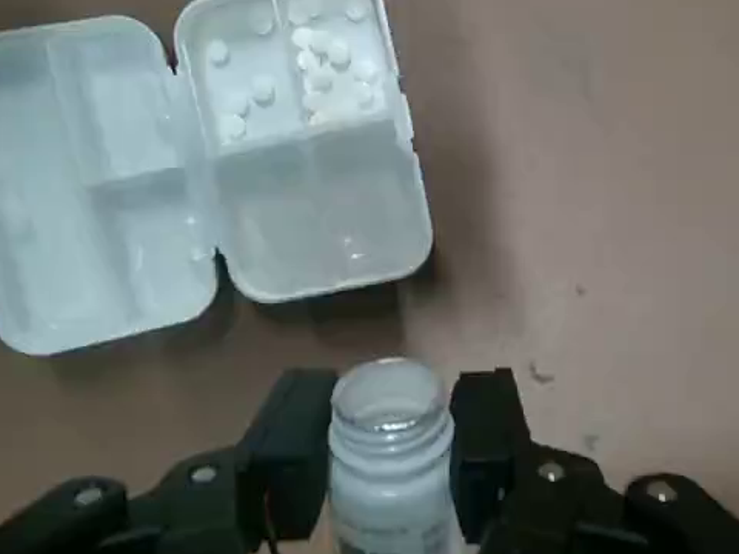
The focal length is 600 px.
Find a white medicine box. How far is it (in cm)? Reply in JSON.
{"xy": [108, 170], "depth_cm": 21.0}
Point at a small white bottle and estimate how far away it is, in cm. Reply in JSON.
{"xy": [391, 428], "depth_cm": 11.6}
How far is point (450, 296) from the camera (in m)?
0.23
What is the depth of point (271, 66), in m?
0.21
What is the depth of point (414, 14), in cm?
22.3
